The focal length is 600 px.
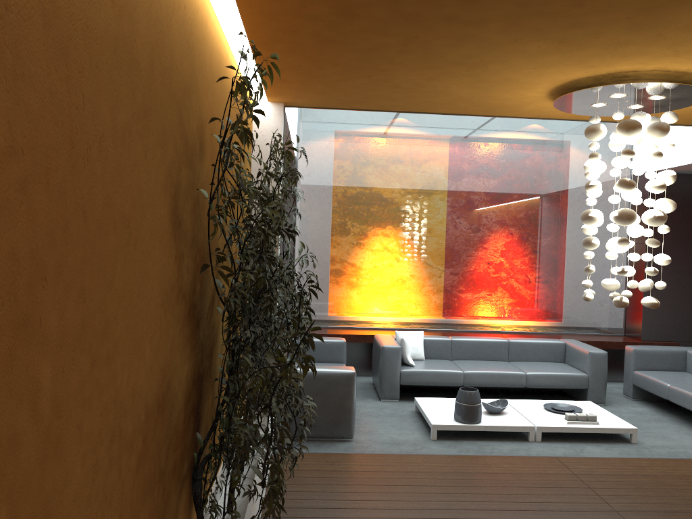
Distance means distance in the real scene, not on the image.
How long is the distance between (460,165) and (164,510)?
23.9 ft

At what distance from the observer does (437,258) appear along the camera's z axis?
28.9 ft

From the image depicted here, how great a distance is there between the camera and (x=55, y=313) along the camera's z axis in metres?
1.27

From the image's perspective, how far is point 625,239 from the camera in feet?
13.2

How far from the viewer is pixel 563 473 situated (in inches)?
195

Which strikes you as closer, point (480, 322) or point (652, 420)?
point (652, 420)

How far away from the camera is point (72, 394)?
4.52 ft

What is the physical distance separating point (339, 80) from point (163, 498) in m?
3.01

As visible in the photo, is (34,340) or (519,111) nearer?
(34,340)

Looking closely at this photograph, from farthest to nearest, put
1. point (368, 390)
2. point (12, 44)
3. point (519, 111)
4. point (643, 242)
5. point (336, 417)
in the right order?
point (643, 242), point (368, 390), point (336, 417), point (519, 111), point (12, 44)

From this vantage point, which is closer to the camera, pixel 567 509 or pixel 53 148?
pixel 53 148

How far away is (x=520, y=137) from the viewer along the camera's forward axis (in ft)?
29.0

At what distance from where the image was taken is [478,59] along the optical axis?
12.0ft

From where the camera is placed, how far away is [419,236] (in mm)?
8795

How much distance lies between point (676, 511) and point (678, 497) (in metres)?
0.28

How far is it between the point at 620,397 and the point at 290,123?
538 cm

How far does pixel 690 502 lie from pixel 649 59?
10.6 ft

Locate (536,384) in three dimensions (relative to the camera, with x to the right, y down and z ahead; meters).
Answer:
(2.26, 1.49, 7.13)

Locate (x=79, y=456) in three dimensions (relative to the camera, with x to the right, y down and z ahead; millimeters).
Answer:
(-637, 471, 1432)

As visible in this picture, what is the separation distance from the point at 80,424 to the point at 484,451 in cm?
465

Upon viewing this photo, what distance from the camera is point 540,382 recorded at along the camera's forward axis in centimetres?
713

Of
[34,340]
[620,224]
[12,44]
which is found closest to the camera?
[12,44]

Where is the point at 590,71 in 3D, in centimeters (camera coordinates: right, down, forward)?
(157, -120, 385)
